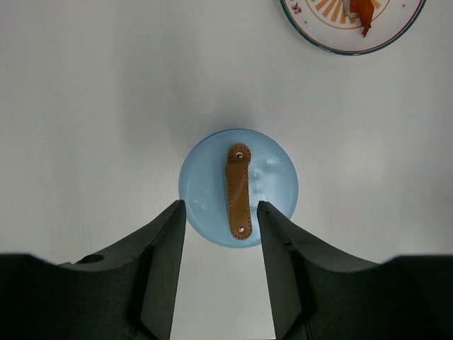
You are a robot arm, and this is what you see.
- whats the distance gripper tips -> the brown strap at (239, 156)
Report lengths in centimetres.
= 8.6
